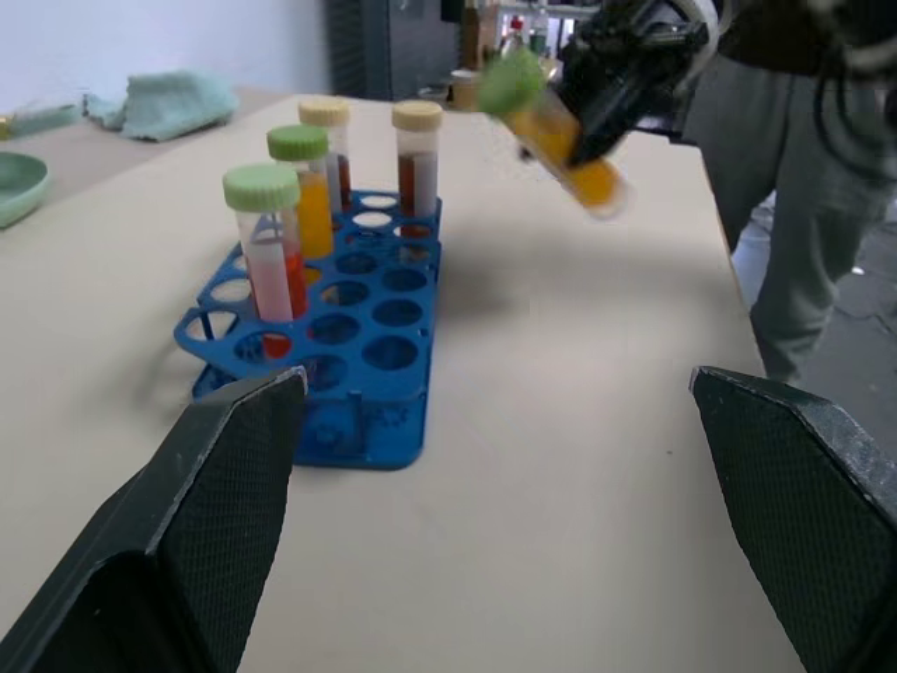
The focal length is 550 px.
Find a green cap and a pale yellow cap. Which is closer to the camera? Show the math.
Green cap: at (262, 188), depth ≈ 24.5 cm
Pale yellow cap: at (412, 115), depth ≈ 35.9 cm
Compare the depths: 24.5 < 35.9
Closer: green cap
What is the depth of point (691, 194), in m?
0.583
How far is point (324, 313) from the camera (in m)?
0.293
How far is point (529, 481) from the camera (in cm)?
25.9
